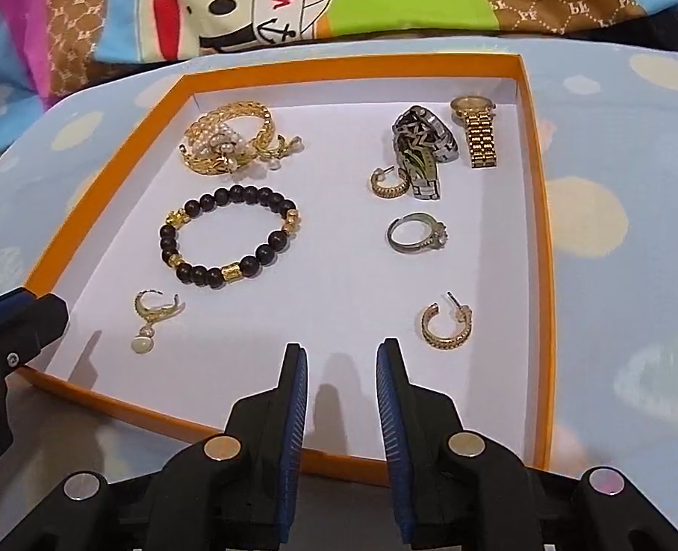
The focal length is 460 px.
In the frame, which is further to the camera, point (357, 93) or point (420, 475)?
point (357, 93)

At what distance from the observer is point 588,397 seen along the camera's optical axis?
0.131 metres

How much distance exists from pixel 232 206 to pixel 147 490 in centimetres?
16.8

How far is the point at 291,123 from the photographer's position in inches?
10.25

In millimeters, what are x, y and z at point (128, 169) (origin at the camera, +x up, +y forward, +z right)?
(59, 239, -119)

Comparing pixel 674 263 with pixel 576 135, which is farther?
pixel 576 135

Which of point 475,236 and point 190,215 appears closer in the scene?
point 475,236

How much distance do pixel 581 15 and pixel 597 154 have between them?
0.731ft

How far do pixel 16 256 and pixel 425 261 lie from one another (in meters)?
0.244

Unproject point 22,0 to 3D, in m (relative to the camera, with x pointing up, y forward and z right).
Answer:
(0.366, 0.437, -0.436)

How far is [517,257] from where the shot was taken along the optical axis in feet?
0.561

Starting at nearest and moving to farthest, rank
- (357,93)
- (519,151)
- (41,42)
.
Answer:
1. (519,151)
2. (357,93)
3. (41,42)

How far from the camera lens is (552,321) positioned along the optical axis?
13.4 cm

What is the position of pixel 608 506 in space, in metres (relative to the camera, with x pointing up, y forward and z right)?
(-0.039, 0.060, 0.044)

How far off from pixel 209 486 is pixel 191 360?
0.349 ft

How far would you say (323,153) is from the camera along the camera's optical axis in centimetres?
23.7

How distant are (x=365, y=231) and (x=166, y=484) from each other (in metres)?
0.144

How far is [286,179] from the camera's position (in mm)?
229

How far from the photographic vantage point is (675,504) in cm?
10.1

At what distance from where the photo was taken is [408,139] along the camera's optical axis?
0.211 meters

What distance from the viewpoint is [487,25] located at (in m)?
0.355

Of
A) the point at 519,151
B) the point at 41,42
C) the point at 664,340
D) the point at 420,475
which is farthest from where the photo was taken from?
the point at 41,42

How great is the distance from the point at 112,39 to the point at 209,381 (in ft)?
1.451
